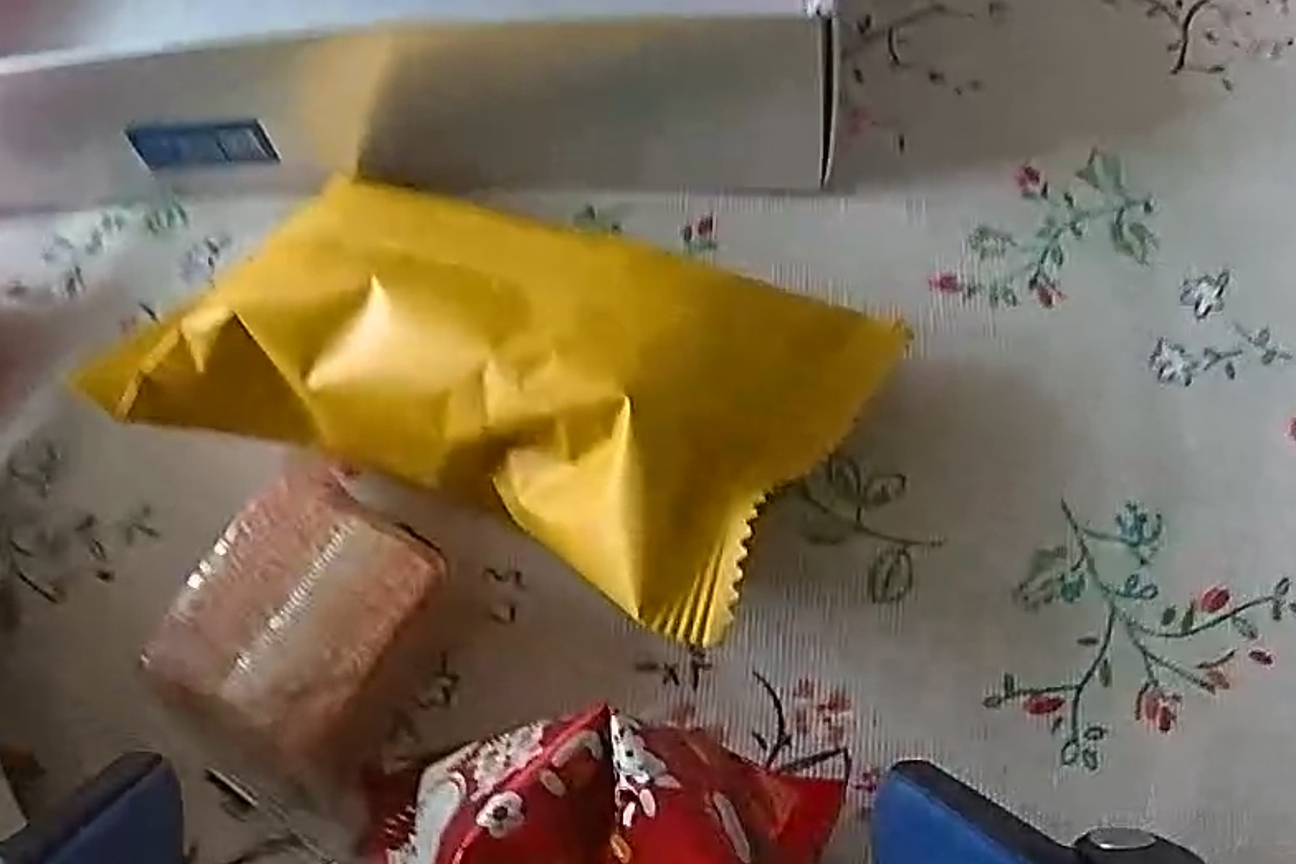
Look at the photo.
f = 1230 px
Check which of the brown wafer block and the crumpled red packet is farther from the camera. Answer in a sentence.
From the camera's viewpoint, the farther of the brown wafer block and the crumpled red packet is the brown wafer block.
how wide the brown wafer block is? (in centimeters) No need to be exact. Answer in a sentence.
A gripper closing on the brown wafer block needs an opening of about 4 cm.
Which one is more in the foreground, the empty box or the yellow bag? Answer in a sentence.
Of the yellow bag and the empty box, the one nearer the lens is the yellow bag.
